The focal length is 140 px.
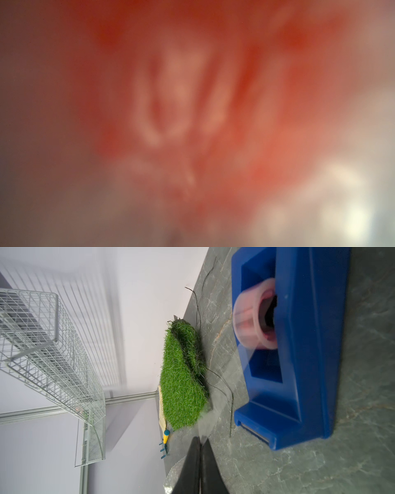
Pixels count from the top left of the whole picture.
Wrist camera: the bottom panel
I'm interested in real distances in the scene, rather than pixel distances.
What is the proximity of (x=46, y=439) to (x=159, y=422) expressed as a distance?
0.569 metres

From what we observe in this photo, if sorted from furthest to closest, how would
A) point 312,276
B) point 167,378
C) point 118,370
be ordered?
point 118,370 → point 167,378 → point 312,276

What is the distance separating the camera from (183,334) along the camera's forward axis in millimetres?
323

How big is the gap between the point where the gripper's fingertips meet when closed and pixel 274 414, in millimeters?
66

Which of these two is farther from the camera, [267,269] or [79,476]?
[79,476]

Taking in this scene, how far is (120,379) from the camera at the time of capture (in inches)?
28.36

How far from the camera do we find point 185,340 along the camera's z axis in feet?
1.058

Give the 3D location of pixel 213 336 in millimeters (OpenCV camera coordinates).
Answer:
(30, -55, 269)

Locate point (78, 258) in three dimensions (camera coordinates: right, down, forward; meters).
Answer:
(-0.223, -0.187, 0.255)

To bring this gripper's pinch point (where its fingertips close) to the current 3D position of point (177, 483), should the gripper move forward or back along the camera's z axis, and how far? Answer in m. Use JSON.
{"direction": "back", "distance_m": 0.036}

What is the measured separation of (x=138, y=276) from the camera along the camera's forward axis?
30.8 centimetres

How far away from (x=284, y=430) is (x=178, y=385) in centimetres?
27.9

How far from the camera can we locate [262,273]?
11.9 centimetres

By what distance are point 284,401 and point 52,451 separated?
106.5 centimetres

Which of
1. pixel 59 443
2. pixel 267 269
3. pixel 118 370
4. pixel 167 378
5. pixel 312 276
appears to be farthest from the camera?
pixel 59 443

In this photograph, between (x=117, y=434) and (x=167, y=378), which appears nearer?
(x=167, y=378)

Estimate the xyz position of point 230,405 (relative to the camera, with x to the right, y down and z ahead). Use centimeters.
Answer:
(5.6, 6.2, 23.6)

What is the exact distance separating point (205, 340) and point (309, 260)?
22.1 centimetres

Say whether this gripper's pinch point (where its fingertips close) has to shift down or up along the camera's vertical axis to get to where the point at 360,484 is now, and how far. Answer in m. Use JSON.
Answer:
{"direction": "down", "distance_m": 0.033}

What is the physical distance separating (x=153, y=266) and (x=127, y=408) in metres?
0.841

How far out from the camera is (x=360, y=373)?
10.1 centimetres

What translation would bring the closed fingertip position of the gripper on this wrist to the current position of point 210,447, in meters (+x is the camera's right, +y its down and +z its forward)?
(0.007, -0.006, -0.012)

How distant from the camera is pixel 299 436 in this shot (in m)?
0.101

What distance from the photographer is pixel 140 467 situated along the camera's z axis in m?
0.780

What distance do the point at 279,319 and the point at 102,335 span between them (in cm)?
50.0

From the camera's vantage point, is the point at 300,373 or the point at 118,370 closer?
the point at 300,373

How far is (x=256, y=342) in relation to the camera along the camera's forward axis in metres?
0.102
